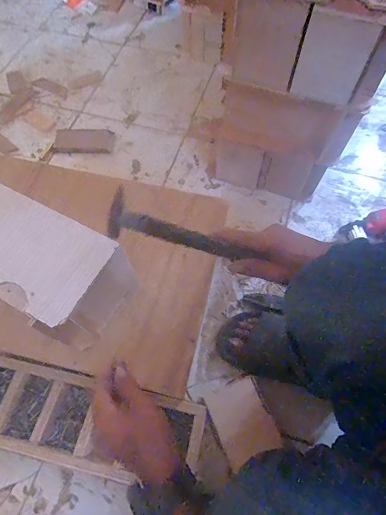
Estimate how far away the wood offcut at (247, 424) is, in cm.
54.8
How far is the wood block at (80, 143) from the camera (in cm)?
85.2
